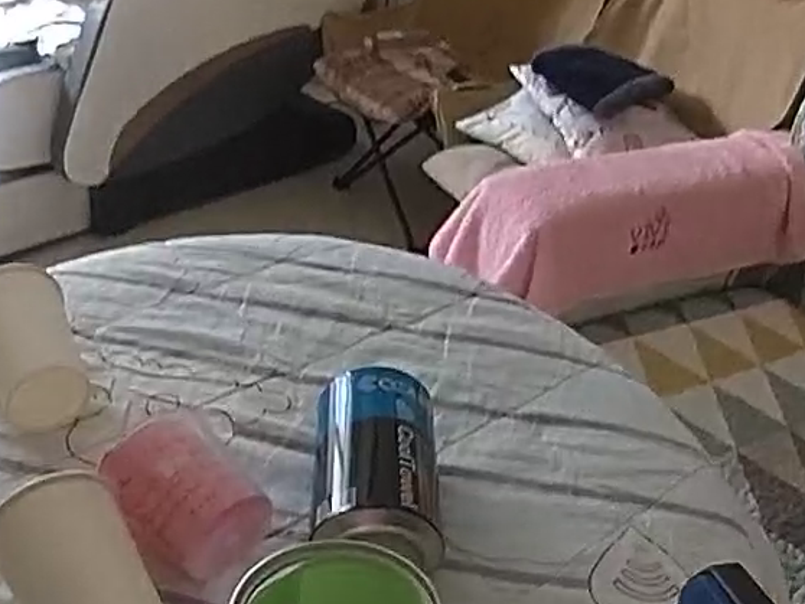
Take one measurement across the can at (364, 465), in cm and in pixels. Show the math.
Real size ≈ 5.8 cm
Endpoints: (316, 462), (436, 470)
Size in the image = √((436 - 316)² + (470 - 462)²) = 120 px
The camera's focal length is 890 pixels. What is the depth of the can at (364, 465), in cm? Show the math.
Distance from the camera = focal length × real size / size in the image = 890 × 5.8 / 120 = 43.0 cm
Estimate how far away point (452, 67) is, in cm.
201.3
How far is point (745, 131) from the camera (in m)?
1.301
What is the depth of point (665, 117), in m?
1.497
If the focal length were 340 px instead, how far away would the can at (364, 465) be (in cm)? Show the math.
Distance from the camera = focal length × real size / size in the image = 340 × 5.8 / 120 = 16.4 cm
